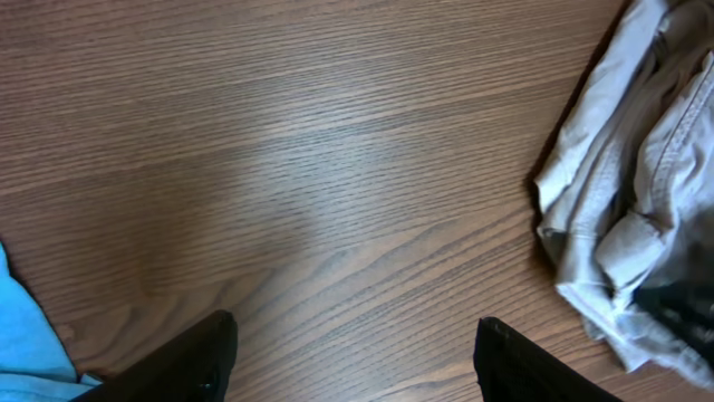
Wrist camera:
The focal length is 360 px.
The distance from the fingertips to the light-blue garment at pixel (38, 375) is twenty-five centimetres.
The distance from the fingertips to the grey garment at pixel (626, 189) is thirty-two centimetres.
